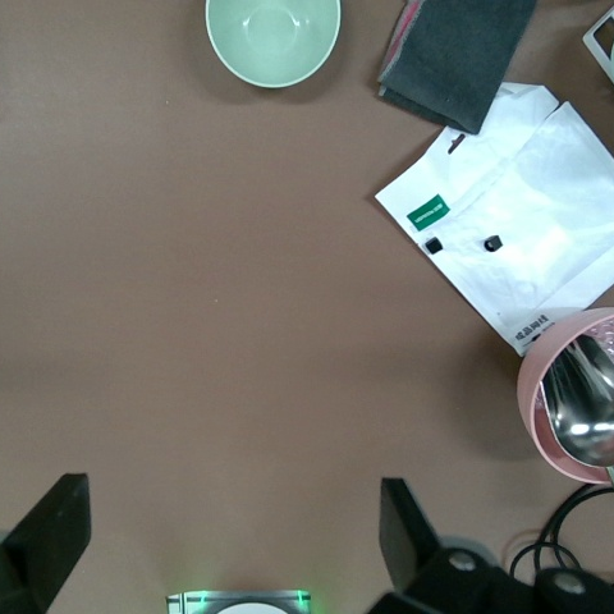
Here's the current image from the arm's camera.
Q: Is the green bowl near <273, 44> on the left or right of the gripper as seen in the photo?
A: Right.
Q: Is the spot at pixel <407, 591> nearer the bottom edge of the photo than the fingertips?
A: Yes.
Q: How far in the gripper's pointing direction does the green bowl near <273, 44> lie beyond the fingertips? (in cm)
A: 35.0 cm.
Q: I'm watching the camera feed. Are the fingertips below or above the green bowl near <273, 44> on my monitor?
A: Below.
